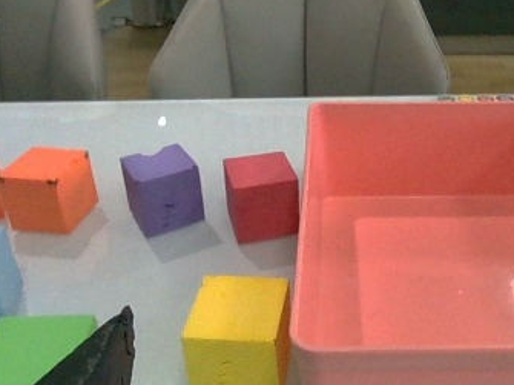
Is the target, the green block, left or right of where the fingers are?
left
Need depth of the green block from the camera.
37.1 cm
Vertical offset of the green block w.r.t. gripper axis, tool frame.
down by 20.1 cm
